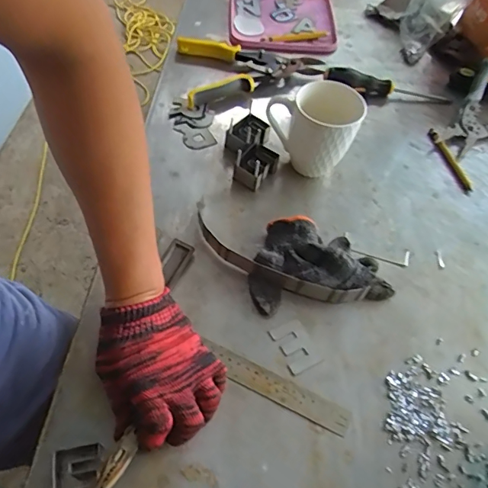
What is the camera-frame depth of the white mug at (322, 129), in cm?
58.4
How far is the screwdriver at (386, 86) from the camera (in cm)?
70.3
